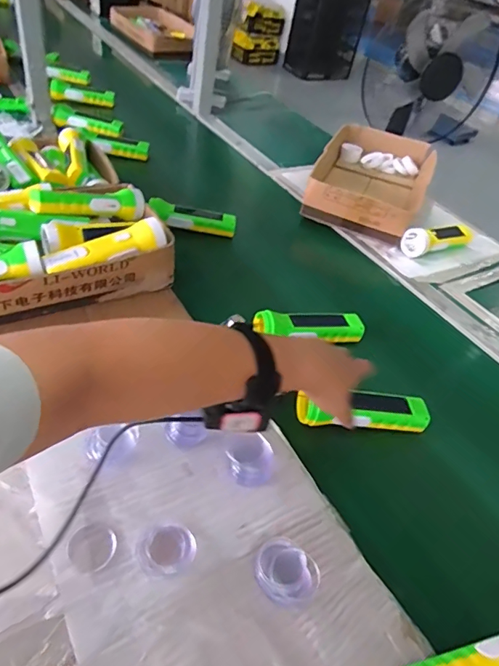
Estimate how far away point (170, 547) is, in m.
0.435
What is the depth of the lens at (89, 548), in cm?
43.8
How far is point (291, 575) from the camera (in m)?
0.418
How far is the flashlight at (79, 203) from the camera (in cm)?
72.0
